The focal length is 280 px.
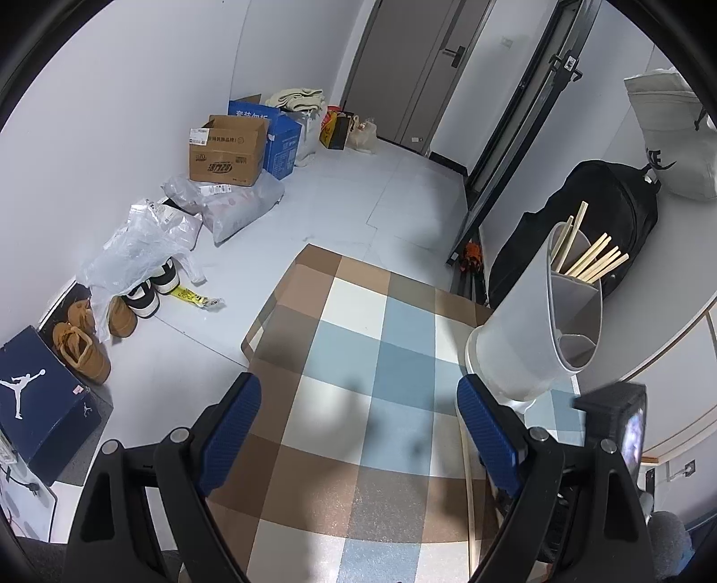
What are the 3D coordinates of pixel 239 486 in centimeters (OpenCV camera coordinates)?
(-8.3, 12.7, 15.2)

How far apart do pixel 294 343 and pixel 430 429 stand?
0.146m

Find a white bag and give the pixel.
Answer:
[672,135]

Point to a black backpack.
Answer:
[619,215]

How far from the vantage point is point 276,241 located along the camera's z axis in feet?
3.039

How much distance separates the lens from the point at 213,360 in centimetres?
60.8

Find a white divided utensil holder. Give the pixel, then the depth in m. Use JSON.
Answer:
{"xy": [533, 332], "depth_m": 0.193}

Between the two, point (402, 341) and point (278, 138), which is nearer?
point (402, 341)

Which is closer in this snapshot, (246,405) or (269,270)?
(246,405)

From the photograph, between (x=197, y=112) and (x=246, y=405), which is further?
(x=197, y=112)

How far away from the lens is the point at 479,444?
8.3 centimetres

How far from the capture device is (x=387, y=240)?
111.6 cm

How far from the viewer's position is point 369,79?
5.622ft

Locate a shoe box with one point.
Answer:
(41,395)

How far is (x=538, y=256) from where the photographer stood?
196 mm

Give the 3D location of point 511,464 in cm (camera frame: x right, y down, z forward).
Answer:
(4.4, 4.5, 6.1)

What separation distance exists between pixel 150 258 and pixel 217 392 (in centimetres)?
38.5

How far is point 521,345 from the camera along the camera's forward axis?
20.6 centimetres

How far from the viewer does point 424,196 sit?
152.9cm

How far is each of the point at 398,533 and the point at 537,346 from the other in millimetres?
187

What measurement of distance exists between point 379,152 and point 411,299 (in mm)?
1862

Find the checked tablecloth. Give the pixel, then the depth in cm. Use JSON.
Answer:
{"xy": [341, 359], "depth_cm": 24.6}
